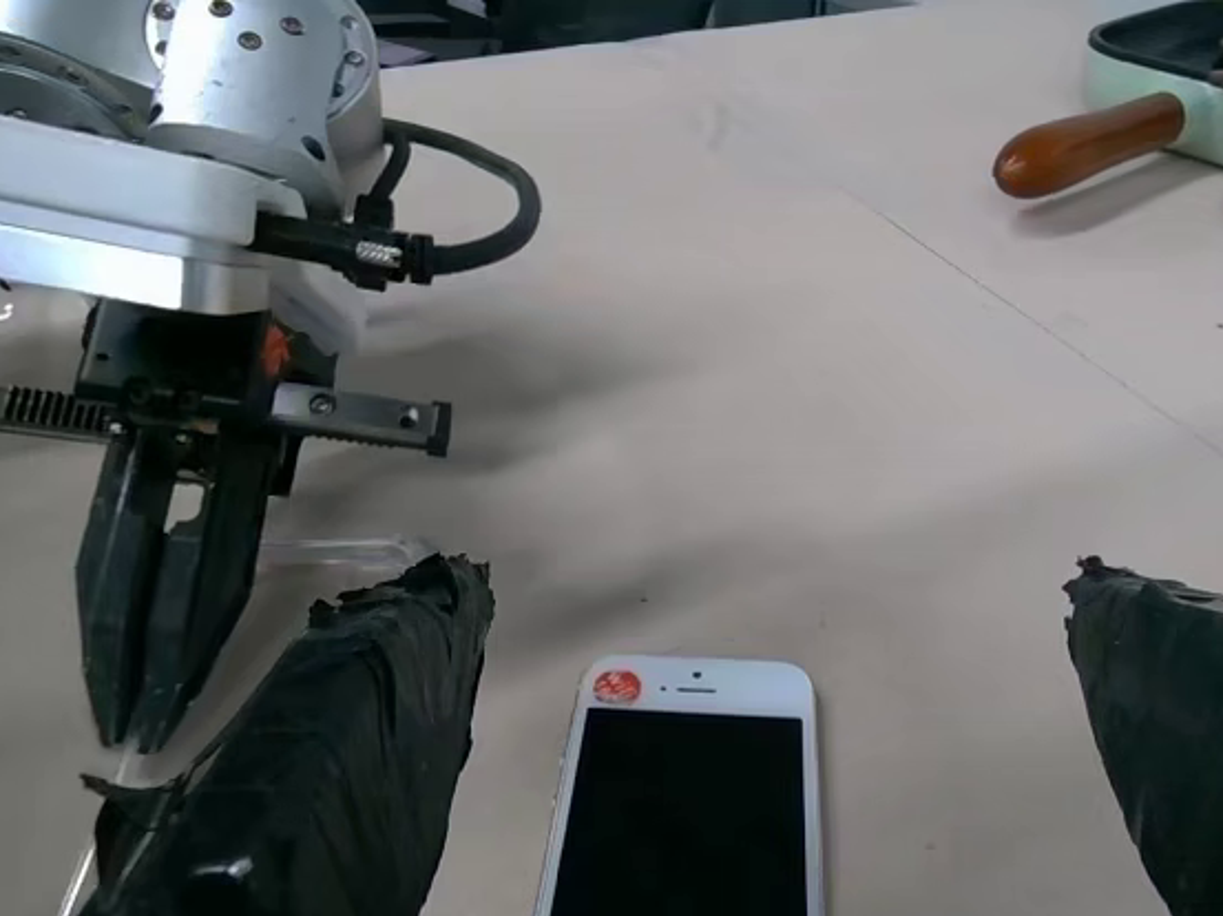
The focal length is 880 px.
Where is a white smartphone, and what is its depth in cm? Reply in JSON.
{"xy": [682, 875], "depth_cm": 17.2}
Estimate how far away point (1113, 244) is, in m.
0.366
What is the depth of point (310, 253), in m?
0.158
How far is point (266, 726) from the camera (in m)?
0.065
